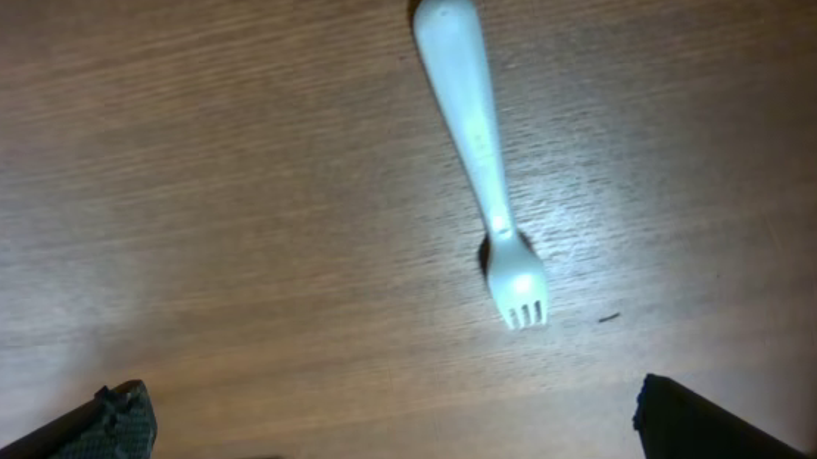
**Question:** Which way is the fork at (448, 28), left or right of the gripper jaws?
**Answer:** Right.

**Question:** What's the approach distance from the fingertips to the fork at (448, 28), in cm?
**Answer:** 10 centimetres.

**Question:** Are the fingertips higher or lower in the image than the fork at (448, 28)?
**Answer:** Lower.

